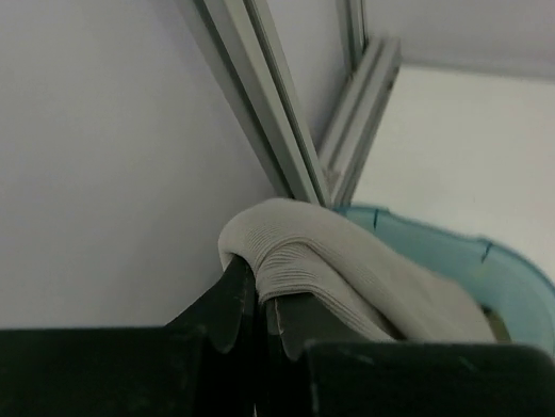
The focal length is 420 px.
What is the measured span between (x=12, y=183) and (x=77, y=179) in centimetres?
3.5

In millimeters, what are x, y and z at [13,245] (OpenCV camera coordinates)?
(-127, 18, 193)

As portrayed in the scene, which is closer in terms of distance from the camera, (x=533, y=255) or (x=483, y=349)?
(x=483, y=349)

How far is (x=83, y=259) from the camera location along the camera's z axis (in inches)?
9.28

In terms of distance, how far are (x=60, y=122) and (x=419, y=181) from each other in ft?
1.356

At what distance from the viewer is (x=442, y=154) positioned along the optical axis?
1.692 ft

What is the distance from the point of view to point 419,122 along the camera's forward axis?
54.6 centimetres

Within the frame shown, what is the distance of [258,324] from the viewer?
0.309 ft

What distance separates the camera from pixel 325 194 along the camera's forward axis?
18.36 inches

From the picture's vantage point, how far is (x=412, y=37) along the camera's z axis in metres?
0.581

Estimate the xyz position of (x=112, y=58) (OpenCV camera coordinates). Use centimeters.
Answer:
(-8.8, -8.0, 21.5)

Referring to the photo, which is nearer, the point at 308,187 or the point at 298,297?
the point at 298,297

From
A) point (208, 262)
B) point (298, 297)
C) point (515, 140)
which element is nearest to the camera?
point (298, 297)

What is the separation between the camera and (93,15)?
0.198 metres

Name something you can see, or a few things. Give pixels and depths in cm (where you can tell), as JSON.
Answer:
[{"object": "pale grey trousers", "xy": [371, 283]}, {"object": "teal basket", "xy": [525, 283], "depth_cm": 35.2}]

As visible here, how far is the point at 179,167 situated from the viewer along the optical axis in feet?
0.954

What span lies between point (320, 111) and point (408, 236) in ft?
0.733

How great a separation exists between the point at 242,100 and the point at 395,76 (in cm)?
35.4
